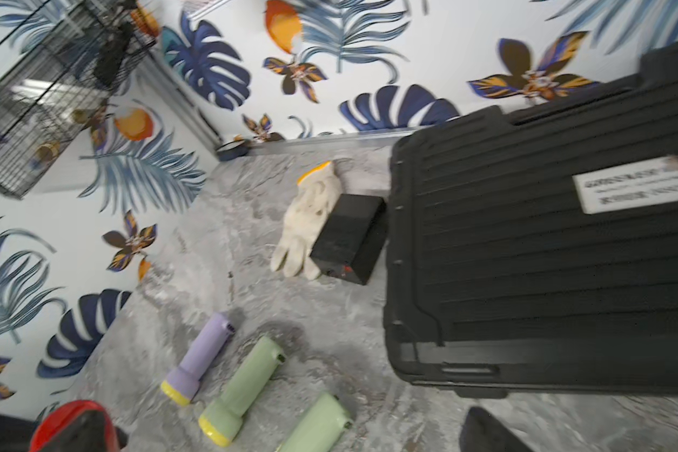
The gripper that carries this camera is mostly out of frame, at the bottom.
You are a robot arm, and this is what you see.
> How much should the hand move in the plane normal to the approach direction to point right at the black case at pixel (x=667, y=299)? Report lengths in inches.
right 9 inches, then down 2 inches
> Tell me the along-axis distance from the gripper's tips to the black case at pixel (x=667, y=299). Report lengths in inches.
5 inches
